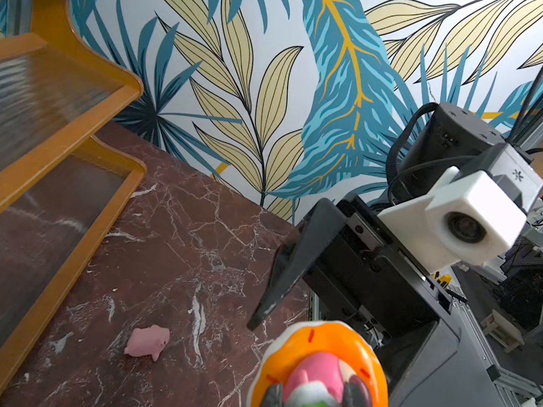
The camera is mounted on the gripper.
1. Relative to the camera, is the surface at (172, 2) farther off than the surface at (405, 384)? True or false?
True
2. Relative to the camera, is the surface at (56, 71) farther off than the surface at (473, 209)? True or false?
True
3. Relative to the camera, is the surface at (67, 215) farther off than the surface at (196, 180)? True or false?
False
